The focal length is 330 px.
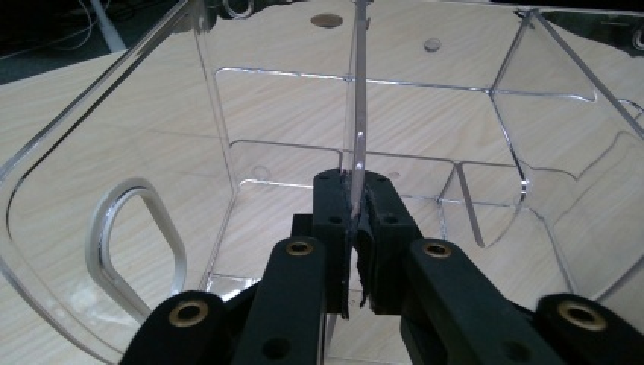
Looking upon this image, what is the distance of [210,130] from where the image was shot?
21.9 centimetres

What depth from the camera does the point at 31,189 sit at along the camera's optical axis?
0.079 meters

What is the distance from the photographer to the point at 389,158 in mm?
281

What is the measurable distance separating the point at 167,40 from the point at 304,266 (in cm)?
15.4

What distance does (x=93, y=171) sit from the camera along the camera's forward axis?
0.099 meters

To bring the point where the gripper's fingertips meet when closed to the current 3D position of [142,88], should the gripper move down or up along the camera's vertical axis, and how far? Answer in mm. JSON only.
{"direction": "up", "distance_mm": 48}

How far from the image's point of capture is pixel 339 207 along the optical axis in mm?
90

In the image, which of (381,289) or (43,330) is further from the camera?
(43,330)

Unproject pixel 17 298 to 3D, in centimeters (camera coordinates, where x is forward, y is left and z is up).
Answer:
(20.3, 18.8, -7.2)

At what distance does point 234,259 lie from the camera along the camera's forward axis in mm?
221

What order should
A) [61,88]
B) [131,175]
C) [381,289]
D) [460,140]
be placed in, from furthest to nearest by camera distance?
1. [61,88]
2. [460,140]
3. [131,175]
4. [381,289]

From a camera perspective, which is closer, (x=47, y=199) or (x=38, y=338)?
(x=47, y=199)

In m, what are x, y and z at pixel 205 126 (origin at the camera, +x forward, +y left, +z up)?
(0.212, 0.075, 0.036)

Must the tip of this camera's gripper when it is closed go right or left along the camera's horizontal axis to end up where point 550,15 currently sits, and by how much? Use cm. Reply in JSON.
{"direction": "right", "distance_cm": 12.8}

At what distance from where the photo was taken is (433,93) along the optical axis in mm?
348

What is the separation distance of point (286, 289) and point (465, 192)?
0.781 feet

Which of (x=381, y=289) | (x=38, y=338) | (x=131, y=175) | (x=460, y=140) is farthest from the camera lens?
(x=460, y=140)

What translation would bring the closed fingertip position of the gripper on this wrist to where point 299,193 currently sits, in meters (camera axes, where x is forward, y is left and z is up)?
(0.145, 0.027, -0.001)

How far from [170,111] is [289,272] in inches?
5.47

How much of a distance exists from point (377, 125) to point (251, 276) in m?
0.181

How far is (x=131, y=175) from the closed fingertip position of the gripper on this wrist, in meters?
0.085

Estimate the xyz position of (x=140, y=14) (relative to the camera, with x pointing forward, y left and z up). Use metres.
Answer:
(1.845, 1.025, 0.950)

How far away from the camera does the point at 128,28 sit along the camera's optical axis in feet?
5.704

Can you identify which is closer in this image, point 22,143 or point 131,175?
point 131,175

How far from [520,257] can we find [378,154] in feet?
0.425

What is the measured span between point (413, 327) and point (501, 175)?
24.3 cm

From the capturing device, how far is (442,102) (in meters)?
0.339
